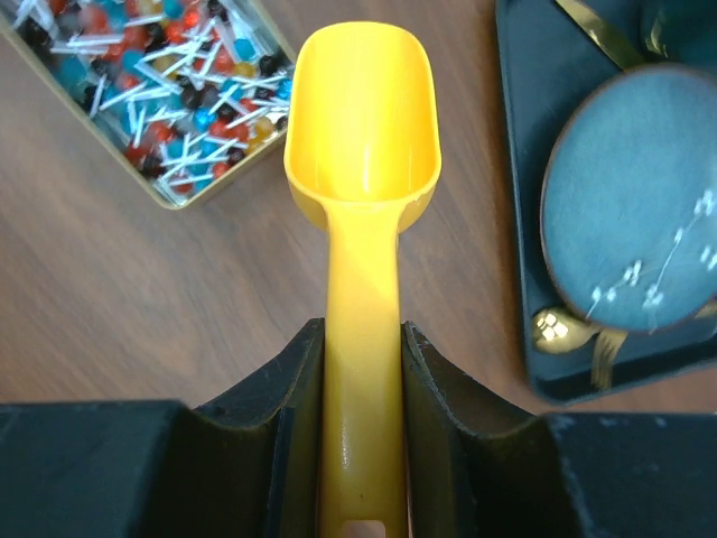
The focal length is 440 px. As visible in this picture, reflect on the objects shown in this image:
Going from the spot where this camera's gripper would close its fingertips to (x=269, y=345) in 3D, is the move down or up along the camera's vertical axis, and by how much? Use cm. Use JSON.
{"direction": "down", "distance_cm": 3.5}

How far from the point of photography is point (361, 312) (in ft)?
0.415

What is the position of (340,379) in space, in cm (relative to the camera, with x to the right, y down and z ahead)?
(-0.7, 2.8, 11.9)

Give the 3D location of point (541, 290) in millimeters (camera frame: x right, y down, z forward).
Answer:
(147, 12, 372)

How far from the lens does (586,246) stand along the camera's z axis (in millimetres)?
365

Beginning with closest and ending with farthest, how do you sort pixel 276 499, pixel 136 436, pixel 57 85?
pixel 136 436, pixel 276 499, pixel 57 85

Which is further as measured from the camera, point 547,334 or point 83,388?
point 547,334

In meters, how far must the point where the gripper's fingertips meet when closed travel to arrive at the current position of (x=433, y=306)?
0.215

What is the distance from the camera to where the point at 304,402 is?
8.7cm

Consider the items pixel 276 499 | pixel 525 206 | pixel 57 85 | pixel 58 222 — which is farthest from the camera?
pixel 525 206

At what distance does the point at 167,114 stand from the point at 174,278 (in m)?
0.110

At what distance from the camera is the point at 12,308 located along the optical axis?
0.965ft

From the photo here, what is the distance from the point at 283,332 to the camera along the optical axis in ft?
1.101

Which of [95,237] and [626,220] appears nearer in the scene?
[95,237]

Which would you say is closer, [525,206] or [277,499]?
[277,499]

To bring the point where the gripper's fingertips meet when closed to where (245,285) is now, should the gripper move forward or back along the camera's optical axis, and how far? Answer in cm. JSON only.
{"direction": "forward", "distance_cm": 17.4}

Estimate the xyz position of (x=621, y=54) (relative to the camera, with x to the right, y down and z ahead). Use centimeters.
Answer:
(20.5, -17.9, 35.2)

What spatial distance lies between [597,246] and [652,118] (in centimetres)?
11.1

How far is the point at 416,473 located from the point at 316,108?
0.495ft

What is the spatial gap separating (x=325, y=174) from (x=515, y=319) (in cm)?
25.3

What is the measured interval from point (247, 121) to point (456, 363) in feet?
0.811

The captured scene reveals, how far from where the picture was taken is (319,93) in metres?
0.188

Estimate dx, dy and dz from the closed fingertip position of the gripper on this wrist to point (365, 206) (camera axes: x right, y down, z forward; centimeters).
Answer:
(0.1, -4.0, -0.6)

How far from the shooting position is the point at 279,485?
6.5 centimetres

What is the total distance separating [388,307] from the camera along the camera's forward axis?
129 mm

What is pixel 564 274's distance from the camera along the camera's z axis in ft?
1.157

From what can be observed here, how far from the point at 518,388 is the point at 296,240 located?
0.232 metres
